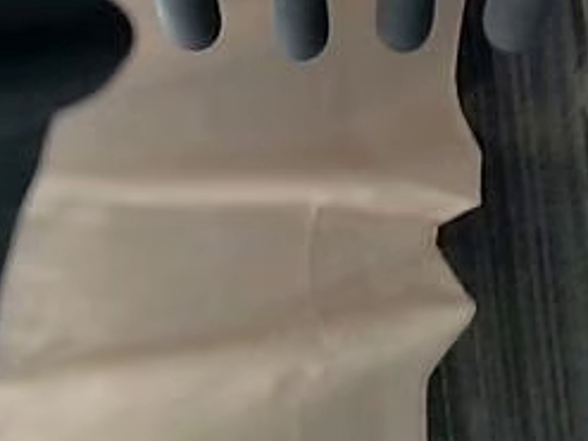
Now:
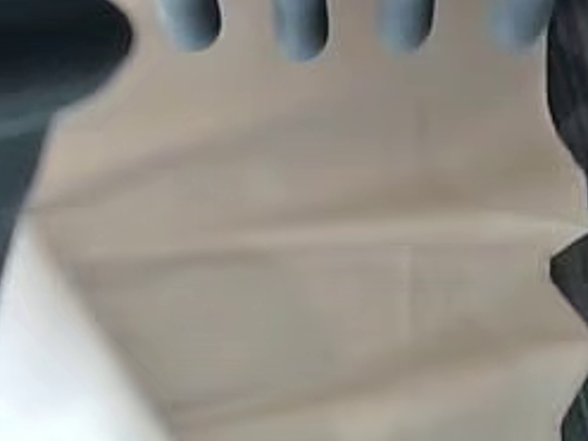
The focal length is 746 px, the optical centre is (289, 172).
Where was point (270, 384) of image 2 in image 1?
[170, 326]
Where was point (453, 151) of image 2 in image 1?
[366, 117]
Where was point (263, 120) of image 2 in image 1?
[190, 65]
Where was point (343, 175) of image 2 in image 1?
[262, 129]
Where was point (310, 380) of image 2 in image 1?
[209, 324]
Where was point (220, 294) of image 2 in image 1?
[130, 234]
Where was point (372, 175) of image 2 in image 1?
[289, 132]
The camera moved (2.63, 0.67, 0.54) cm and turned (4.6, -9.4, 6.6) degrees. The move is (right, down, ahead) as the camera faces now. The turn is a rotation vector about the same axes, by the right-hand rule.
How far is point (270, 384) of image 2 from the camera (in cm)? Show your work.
In image 1: (170, 326)
Lens distortion: small
Corrected for the turn = (170, 326) rotated by (-4.6, 9.4, -6.6) degrees = (314, 393)
Parallax in x = 314 − 270 = 44 px
Pixels from centre = 314 − 289 = 25 px
Depth = (focal length × move right − pixels from centre × move ahead) / parallax = (746 × 2.63 − 25 × 0.54) / 44 = (1961.98 − 13.5) / 44 = 1948.48 / 44 = 44.3 cm
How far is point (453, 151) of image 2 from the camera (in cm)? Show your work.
In image 1: (366, 117)
Lens distortion: small
Corrected for the turn = (366, 117) rotated by (-4.6, 9.4, -6.6) degrees = (489, 160)
Parallax in x = 489 − 453 = 36 px
Pixels from centre = 489 − 289 = 200 px
Depth = (focal length × move right − pixels from centre × move ahead) / parallax = (746 × 2.63 − 200 × 0.54) / 36 = (1961.98 − 108) / 36 = 1853.98 / 36 = 51.5 cm
